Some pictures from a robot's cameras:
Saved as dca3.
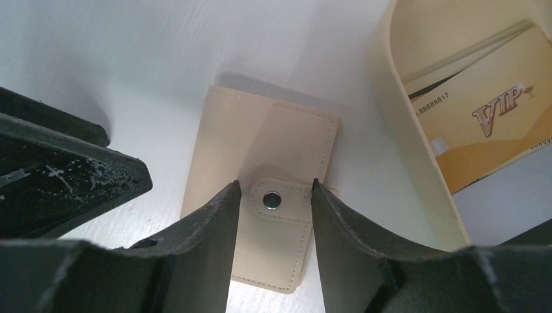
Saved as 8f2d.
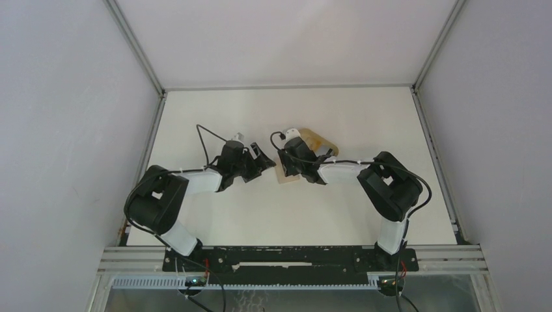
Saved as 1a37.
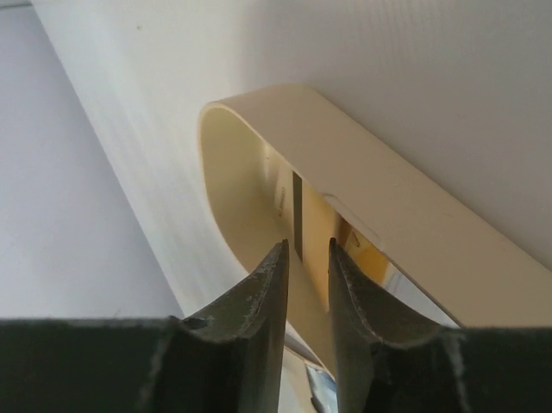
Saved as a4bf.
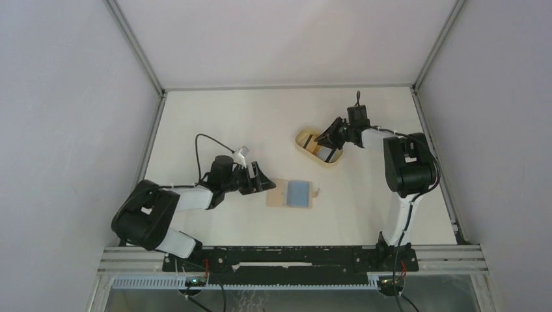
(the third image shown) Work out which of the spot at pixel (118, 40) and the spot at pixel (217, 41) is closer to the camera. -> The spot at pixel (217, 41) is nearer.
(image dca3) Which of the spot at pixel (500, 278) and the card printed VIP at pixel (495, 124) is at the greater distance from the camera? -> The card printed VIP at pixel (495, 124), by depth.
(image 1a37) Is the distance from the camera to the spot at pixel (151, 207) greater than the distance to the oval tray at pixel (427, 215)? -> yes
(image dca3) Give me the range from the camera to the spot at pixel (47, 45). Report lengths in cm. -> 17.1 cm.
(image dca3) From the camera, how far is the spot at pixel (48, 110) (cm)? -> Somewhere near 14.6 cm.
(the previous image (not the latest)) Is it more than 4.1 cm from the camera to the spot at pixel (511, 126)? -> yes
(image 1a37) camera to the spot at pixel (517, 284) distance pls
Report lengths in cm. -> 9.8 cm.
